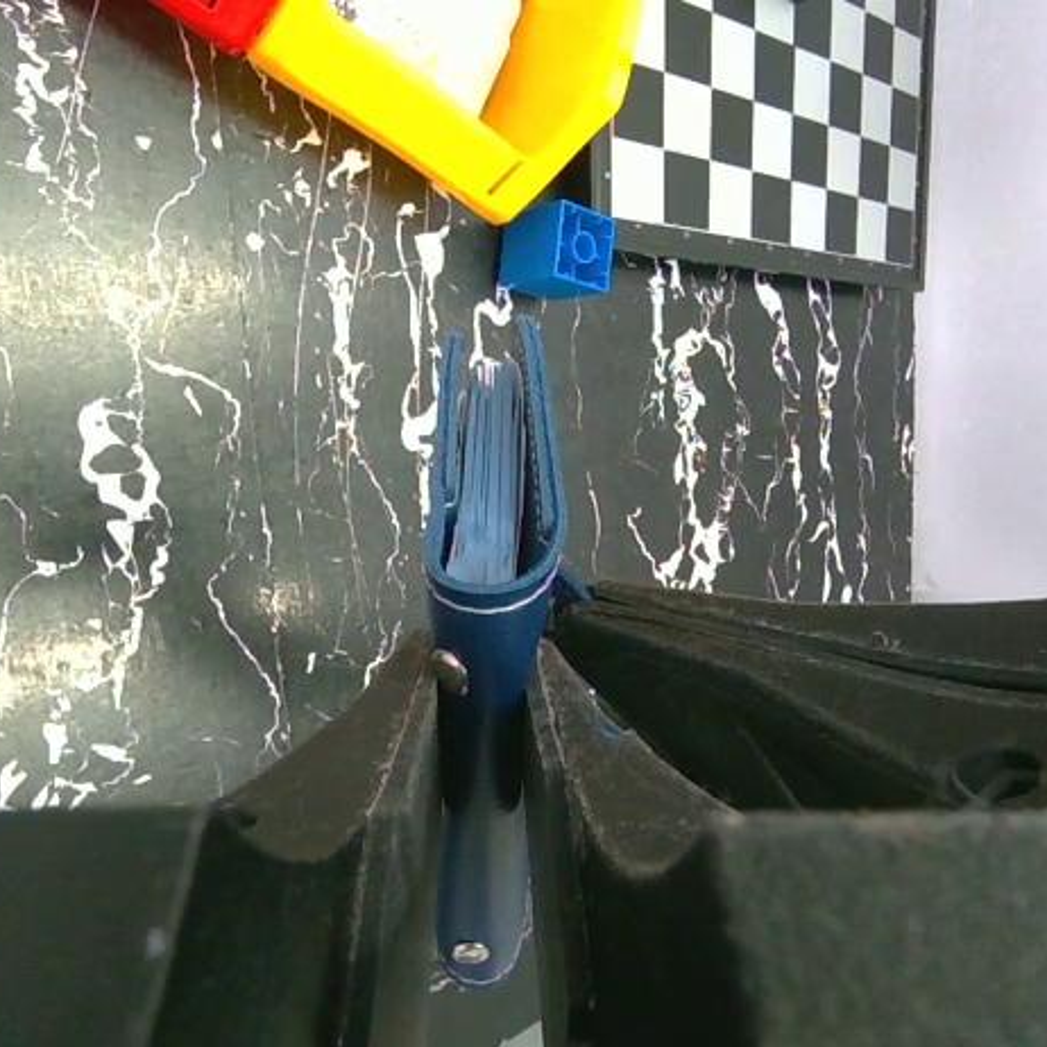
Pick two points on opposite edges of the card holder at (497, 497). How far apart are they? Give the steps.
Real size ~ 10.8 cm
Opposite edges: (496, 361), (496, 980)
Apparent size = 980 - 361 = 619 px
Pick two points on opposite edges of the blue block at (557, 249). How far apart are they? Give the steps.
Real size ~ 4.7 cm
Opposite edges: (503, 245), (609, 253)
Apparent size = sqrt((609 - 503)**2 + (253 - 245)**2) = 106 px
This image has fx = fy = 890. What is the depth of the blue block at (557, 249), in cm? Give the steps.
Depth = focal length * real size / apparent size = 890 * 4.7 / 106 = 39.5 cm
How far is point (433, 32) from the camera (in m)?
0.353
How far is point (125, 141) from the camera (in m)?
0.300
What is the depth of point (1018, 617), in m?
0.125
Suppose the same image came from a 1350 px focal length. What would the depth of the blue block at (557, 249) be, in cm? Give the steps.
Depth = focal length * real size / apparent size = 1350 * 4.7 / 106 = 59.9 cm
